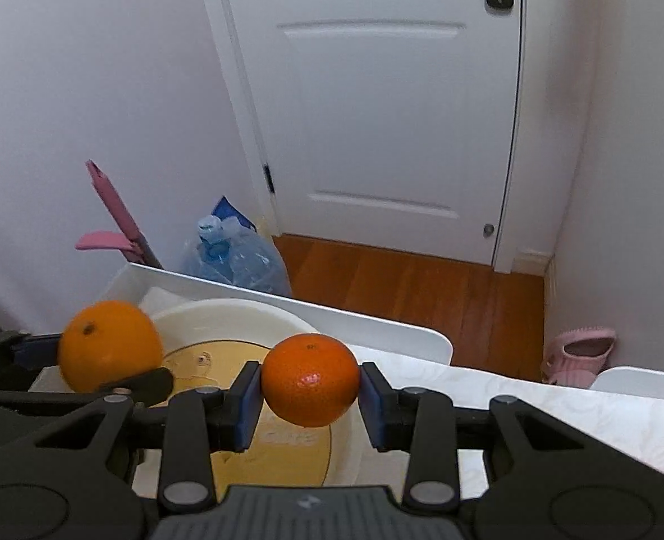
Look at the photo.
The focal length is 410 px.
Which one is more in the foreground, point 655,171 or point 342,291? Point 655,171
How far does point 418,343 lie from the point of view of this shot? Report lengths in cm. 26.8cm
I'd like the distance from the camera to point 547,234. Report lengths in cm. 118.3cm
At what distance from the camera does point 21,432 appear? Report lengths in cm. 10.7cm
